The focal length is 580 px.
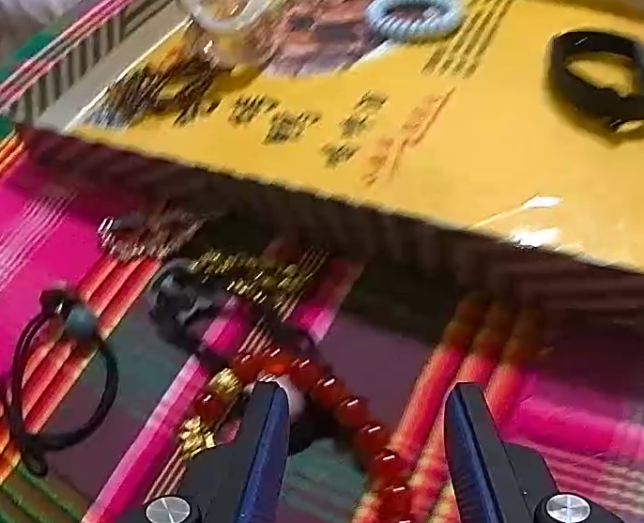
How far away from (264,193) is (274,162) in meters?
0.050

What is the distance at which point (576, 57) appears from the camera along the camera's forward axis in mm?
257

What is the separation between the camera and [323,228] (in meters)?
0.199

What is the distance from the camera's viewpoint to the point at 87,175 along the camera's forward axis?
10.29 inches

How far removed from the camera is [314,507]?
15.5cm

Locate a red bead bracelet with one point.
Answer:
[356,471]

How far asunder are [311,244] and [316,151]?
0.168 feet

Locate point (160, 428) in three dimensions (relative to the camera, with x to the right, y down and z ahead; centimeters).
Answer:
(-5.3, 5.4, 17.9)

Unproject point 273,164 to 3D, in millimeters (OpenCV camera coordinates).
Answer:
(-21, -41, 244)

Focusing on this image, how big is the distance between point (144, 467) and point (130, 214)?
115 millimetres

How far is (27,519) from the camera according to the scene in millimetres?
163

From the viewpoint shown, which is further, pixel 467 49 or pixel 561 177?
pixel 467 49

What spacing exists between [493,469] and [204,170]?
0.148 m

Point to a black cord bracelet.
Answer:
(55,376)

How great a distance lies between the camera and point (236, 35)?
0.272m

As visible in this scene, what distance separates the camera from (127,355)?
200mm

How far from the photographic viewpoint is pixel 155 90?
0.296 meters

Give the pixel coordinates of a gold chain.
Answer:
[252, 271]

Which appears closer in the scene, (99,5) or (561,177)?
(561,177)

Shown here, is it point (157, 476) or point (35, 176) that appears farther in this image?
point (35, 176)
